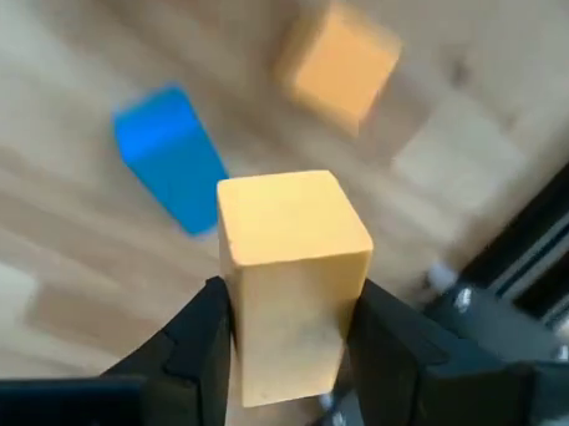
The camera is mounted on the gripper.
Determine if the orange block at <295, 241> sits right or left of the blue block at <168, 153> in the picture. Right.
Does sliding the orange block at <295, 241> across to the blue block at <168, 153> bring it closer to the camera or take it farther from the camera? Farther.
Is the width of the blue block at <168, 153> under 20 millimetres? (Y/N) N.
